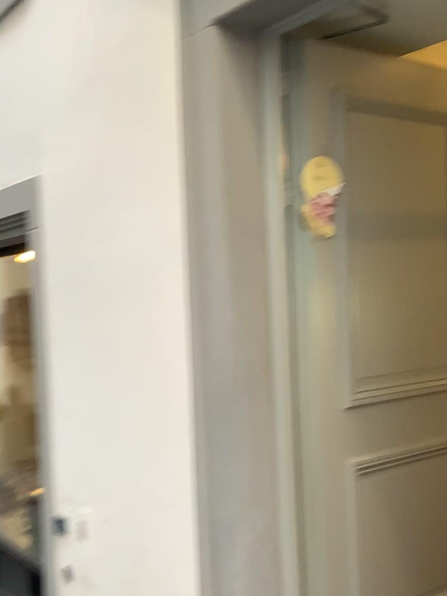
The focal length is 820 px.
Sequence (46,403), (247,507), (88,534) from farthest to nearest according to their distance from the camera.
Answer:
(46,403), (88,534), (247,507)

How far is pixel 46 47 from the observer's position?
11.5 ft

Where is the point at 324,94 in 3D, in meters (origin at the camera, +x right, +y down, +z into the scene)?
(0.33, -0.68, 2.79)

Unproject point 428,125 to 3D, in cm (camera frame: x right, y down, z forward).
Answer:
(76, -64, 315)

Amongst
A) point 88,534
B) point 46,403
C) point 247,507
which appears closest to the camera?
point 247,507

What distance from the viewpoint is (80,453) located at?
11.2 feet

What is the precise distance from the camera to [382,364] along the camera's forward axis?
9.64 ft

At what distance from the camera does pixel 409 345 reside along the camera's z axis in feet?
10.0

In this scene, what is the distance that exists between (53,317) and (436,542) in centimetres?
179

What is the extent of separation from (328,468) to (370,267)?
710 mm

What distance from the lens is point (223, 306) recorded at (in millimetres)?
2560

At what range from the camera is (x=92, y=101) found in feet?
10.4

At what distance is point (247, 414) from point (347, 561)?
0.65 m

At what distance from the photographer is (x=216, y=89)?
257 cm

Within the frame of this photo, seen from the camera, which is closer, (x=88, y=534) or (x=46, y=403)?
(x=88, y=534)

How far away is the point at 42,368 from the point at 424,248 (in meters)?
1.72

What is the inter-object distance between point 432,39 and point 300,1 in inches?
32.3

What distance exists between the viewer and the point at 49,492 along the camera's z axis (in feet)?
12.2

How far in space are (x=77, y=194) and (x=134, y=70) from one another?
617 millimetres

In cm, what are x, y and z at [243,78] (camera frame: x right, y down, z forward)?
(6, -67, 256)

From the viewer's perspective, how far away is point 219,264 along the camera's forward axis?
2558mm

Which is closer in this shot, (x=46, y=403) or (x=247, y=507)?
(x=247, y=507)
